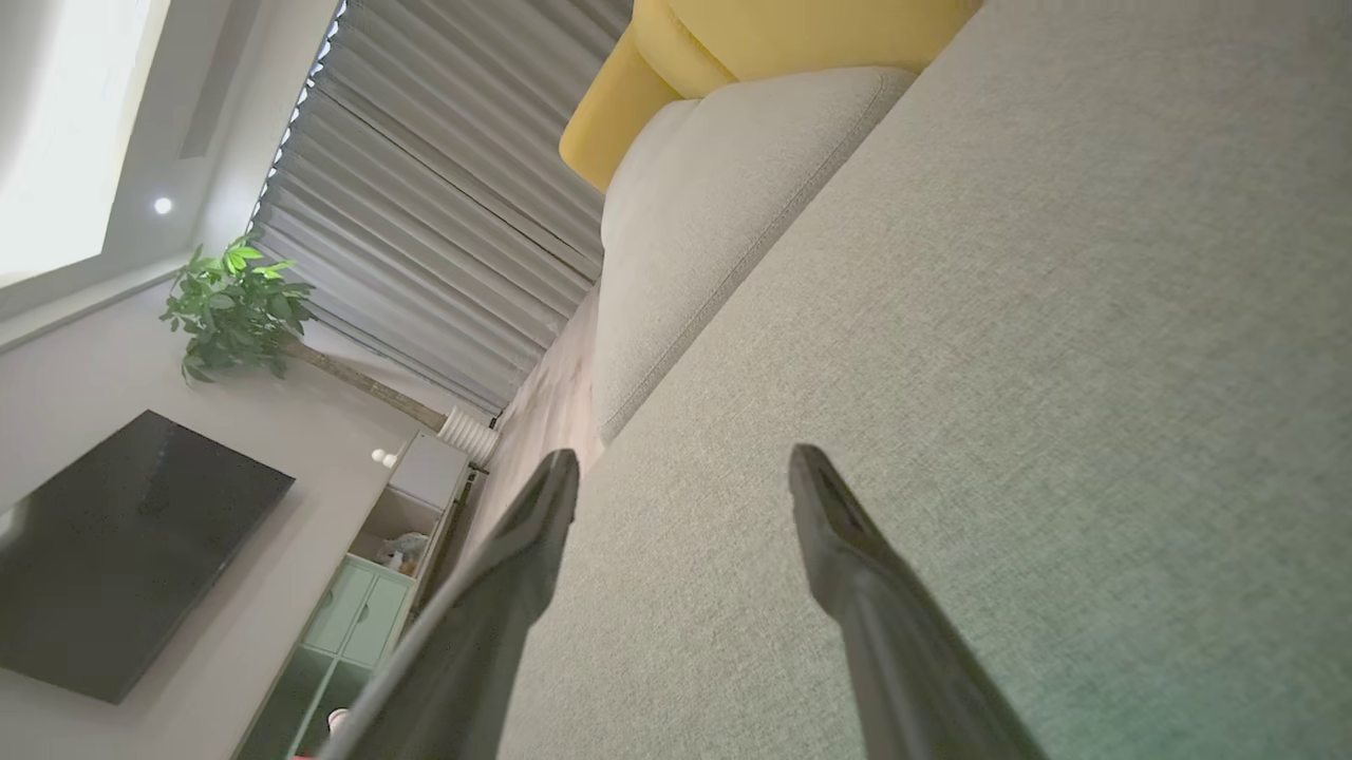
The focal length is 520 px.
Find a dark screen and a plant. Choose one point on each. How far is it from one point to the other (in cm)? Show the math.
Dark screen: pixel (126, 548), depth ≈ 193.1 cm
Plant: pixel (232, 305), depth ≈ 276.7 cm
Difference across the image ≈ 116.2 cm
Depth difference = 276.7 - 193.1 = 83.6 cm
Straight-line distance = √(difference across the image² + depth difference²) = √(116.2² + 83.6²) = 143.1 cm
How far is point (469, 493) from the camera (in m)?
3.375
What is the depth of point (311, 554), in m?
2.486
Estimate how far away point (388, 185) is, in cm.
332.2
